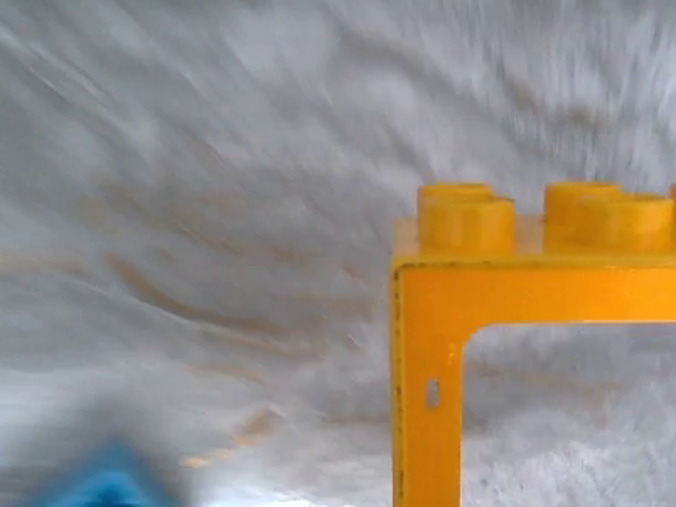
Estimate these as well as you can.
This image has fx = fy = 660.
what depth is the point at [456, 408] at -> 9.1cm
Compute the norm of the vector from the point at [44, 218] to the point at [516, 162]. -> 11.3cm
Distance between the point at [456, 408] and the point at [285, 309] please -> 7.3cm
